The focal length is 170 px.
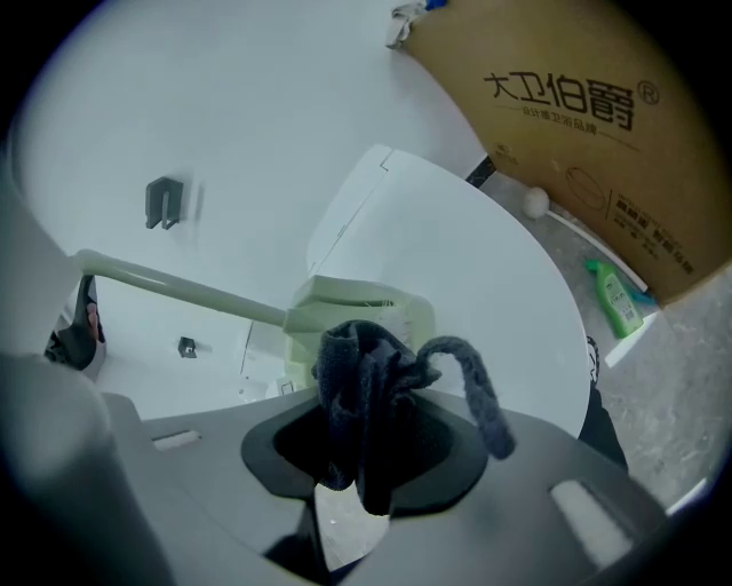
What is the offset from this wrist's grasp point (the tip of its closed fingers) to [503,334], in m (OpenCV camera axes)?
(0.118, -0.024, 0.010)

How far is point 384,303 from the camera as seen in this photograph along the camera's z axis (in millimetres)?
157

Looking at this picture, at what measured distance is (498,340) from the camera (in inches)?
4.70

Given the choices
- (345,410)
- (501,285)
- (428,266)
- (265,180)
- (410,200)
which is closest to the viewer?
(345,410)

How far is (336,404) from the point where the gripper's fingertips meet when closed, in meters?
0.04

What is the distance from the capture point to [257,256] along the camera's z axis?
682 mm

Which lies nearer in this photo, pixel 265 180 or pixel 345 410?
pixel 345 410

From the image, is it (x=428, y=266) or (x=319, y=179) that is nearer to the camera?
(x=428, y=266)

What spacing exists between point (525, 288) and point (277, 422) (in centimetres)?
18.0

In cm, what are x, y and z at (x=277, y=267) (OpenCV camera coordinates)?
(-41.5, -14.7, 74.6)

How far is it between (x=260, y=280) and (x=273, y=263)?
5.41 inches

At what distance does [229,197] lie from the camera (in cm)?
46.7

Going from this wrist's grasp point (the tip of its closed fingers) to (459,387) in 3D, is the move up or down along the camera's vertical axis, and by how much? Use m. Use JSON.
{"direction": "down", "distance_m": 0.026}

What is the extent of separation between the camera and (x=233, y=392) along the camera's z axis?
1.74 metres

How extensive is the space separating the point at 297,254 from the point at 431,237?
26.24 inches

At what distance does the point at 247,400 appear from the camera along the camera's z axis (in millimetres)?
1240

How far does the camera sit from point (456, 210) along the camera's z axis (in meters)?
0.17

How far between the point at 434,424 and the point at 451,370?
97 millimetres

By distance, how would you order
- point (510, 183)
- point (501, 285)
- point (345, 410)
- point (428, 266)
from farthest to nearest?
point (510, 183), point (428, 266), point (501, 285), point (345, 410)

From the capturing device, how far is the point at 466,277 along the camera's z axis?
15.2cm

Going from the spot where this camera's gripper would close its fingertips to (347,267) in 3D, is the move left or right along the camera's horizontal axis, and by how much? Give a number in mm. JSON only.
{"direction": "left", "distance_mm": 31}

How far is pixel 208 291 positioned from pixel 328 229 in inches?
16.44

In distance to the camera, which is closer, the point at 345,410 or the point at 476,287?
the point at 345,410

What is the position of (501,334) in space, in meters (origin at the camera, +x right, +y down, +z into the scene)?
(0.110, 0.029, 0.118)

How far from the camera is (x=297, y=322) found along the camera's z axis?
0.443 feet

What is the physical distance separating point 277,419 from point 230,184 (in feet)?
2.37

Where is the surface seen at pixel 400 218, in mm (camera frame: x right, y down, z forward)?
(52, -121, 242)
